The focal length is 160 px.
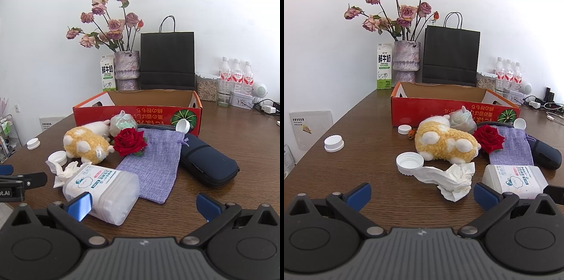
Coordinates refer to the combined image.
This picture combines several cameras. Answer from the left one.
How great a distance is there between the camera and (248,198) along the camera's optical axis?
0.18 meters

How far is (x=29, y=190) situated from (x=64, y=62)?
984 mm

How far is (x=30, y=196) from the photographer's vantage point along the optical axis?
214mm

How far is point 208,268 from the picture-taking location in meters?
0.04

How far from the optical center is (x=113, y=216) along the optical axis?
0.15 meters

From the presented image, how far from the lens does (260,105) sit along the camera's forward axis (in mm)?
625

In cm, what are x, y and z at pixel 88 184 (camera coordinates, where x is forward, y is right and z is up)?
(17.9, -6.1, -5.2)

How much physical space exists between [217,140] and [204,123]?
10.6 cm

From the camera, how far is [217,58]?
657 millimetres

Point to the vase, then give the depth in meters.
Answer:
(127, 69), 0.718 meters

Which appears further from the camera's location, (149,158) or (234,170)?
(149,158)

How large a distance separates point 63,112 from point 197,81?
94.8 cm

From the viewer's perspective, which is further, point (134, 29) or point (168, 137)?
point (134, 29)

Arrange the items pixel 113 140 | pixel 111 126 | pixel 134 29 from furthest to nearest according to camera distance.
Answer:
1. pixel 134 29
2. pixel 113 140
3. pixel 111 126

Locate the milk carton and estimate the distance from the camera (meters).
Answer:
[108,73], 0.779 meters

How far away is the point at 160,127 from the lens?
0.29 metres

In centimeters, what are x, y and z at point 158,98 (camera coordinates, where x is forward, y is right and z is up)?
(56.0, 6.5, 14.8)

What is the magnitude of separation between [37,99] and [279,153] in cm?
153.1

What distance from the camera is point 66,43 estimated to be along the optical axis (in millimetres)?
850
